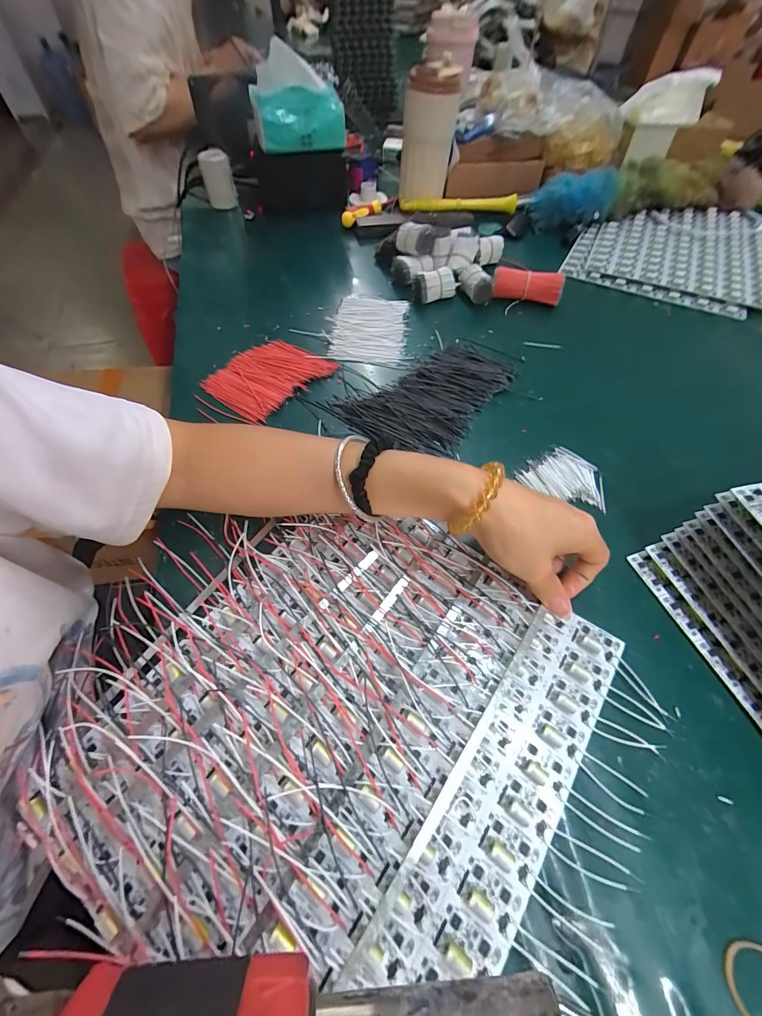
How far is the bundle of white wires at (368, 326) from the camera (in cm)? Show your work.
Opposite edges: (328, 335), (406, 344)
Actual span ~ 9.6 cm
Span in the image = sqrt((406 - 328)**2 + (344 - 335)**2) = 79 px
Focal length ~ 380 px
Distance = focal length * actual span / span in the image = 380 * 9.6 / 79 = 46.2 cm
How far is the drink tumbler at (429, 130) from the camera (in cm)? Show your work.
Opposite edges: (435, 61), (422, 200)
Actual span ~ 22.2 cm
Span in the image = sqrt((435 - 422)**2 + (200 - 61)**2) = 140 px
Distance = focal length * actual span / span in the image = 380 * 22.2 / 140 = 60.3 cm
